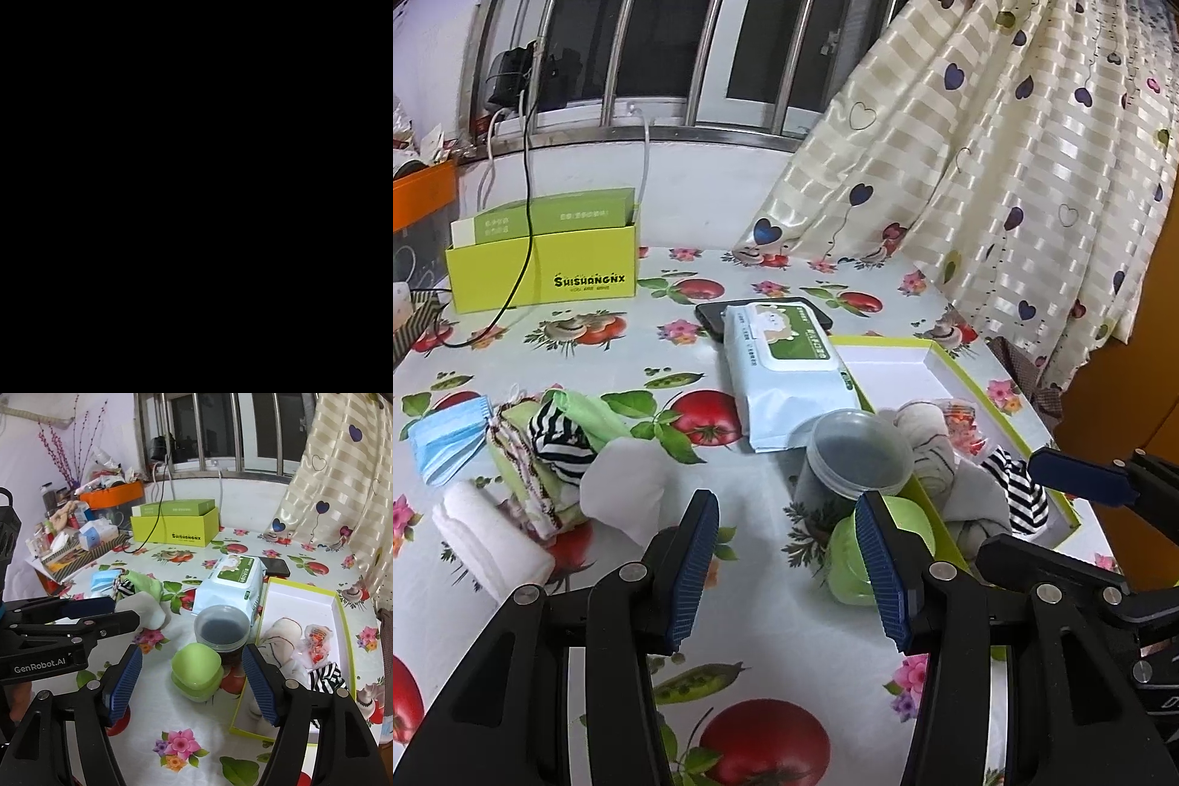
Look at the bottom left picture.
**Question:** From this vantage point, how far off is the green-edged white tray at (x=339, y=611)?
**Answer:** 265 millimetres.

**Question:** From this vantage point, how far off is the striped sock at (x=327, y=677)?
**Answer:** 172 millimetres.

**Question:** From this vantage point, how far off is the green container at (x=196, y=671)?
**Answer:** 174 millimetres.

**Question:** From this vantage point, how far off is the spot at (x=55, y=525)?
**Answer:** 693 millimetres.

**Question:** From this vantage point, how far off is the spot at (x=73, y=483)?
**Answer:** 716 millimetres.

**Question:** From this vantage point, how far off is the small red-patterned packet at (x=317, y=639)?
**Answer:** 214 millimetres.

